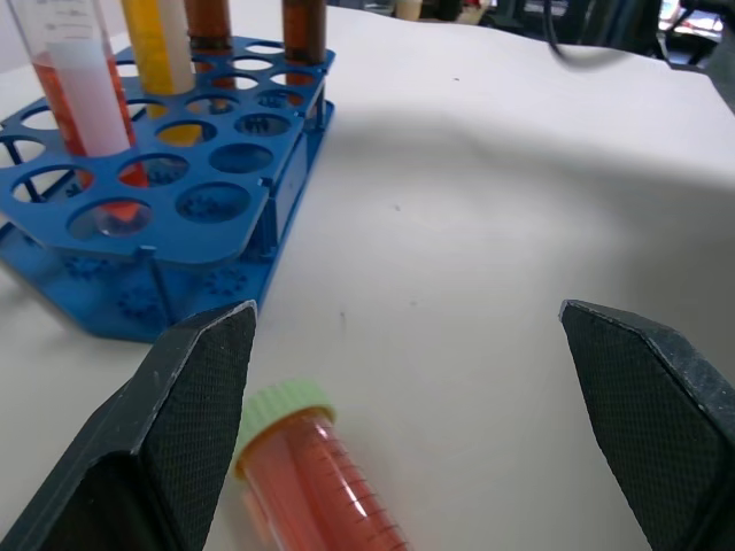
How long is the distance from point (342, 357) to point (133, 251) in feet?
0.282

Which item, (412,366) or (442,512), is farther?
(412,366)

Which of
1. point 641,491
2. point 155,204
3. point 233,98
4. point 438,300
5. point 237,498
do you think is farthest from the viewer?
point 233,98

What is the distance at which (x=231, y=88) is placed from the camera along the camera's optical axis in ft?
0.909

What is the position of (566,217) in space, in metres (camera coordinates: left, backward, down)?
(-0.119, -0.269, -0.036)

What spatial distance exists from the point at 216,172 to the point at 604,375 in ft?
0.545

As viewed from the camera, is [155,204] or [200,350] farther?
[155,204]

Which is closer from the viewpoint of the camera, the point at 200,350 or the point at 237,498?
the point at 200,350

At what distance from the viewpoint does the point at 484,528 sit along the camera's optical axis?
136 mm

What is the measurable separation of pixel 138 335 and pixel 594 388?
0.164 m

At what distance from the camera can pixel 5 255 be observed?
0.672 ft

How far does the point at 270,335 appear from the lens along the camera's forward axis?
18.9 cm

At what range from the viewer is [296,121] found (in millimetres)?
234

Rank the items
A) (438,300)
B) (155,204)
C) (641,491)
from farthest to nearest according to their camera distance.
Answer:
(438,300)
(155,204)
(641,491)

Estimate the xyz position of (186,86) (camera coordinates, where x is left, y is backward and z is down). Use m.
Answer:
(0.101, -0.251, -0.108)

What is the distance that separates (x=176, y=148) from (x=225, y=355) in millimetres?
152

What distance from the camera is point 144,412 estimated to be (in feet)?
0.198

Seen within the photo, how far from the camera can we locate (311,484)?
0.400 ft

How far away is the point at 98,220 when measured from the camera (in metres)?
0.173

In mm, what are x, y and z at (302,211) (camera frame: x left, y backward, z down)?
(37, -257, -38)

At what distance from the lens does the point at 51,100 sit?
6.97 inches

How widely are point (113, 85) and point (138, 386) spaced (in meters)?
0.167

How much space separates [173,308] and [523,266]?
0.166m
